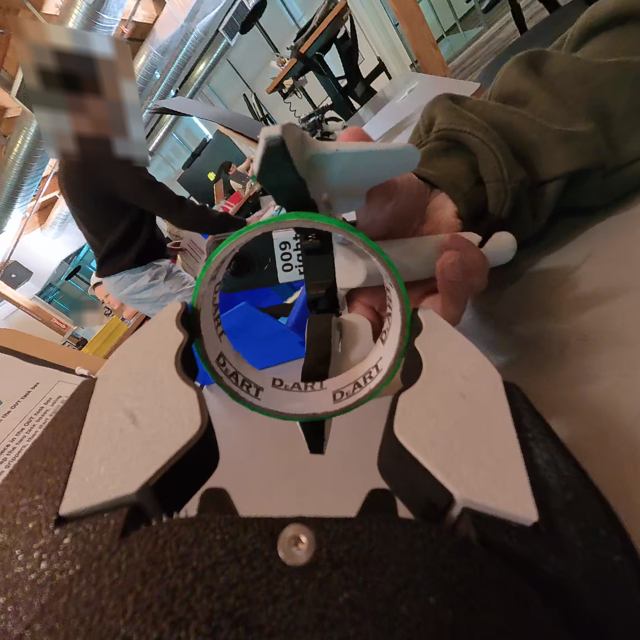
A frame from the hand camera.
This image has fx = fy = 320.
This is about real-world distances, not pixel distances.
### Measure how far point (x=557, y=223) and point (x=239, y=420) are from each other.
about 0.358 metres

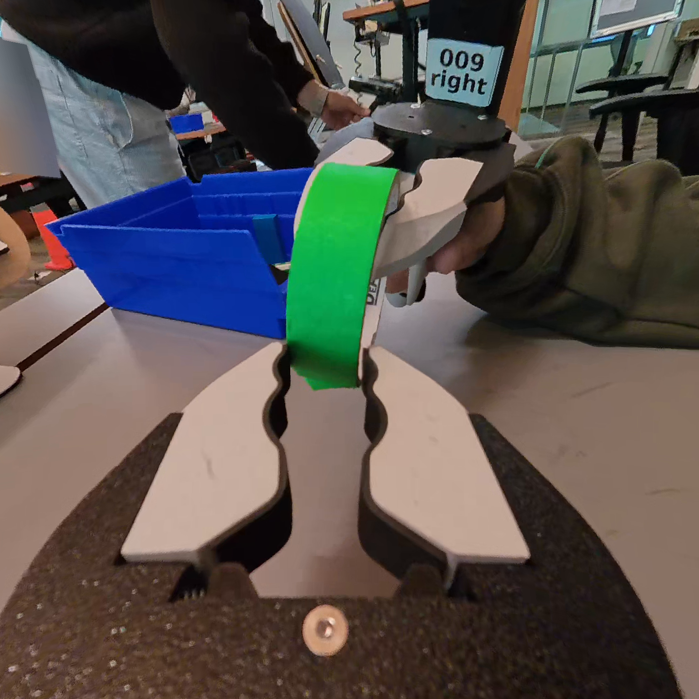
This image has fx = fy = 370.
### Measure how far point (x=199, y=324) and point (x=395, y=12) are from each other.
about 2.767 metres

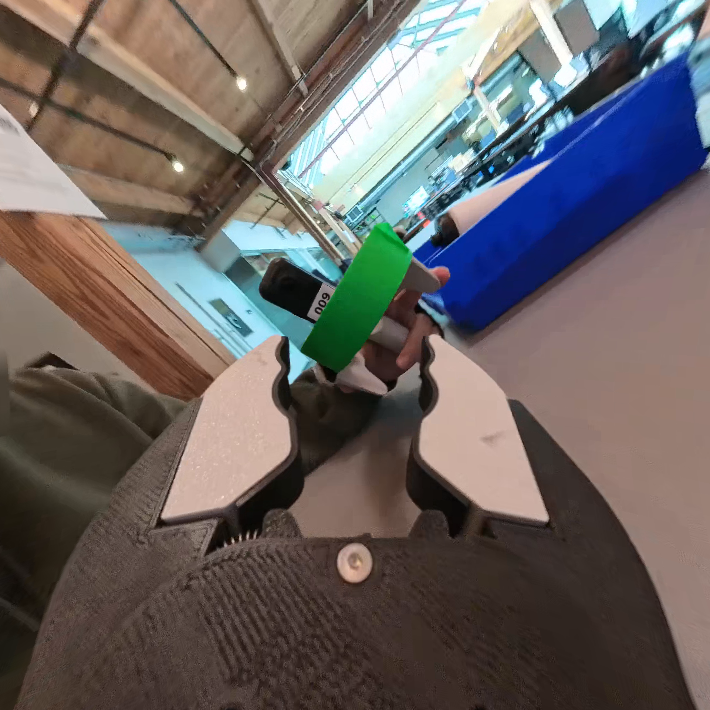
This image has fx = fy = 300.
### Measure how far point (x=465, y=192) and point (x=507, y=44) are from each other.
about 2.424 metres

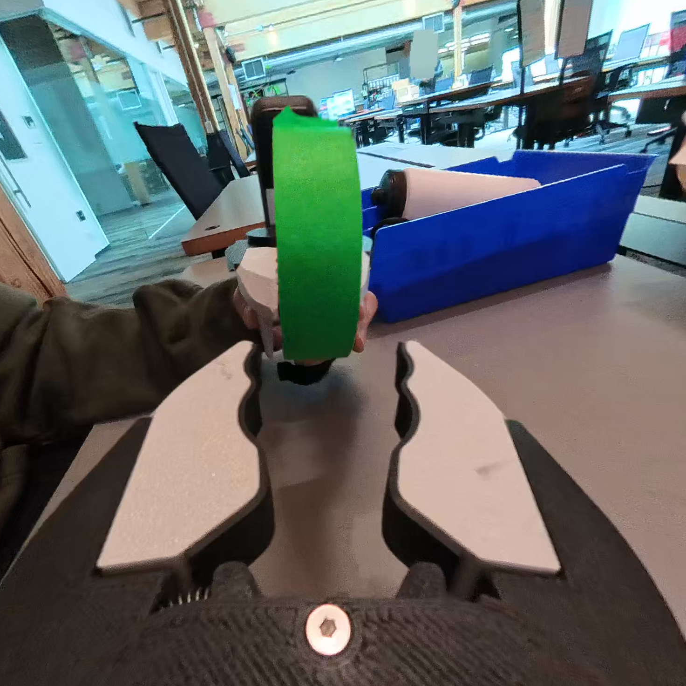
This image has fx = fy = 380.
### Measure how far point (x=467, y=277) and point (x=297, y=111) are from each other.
about 0.228 metres

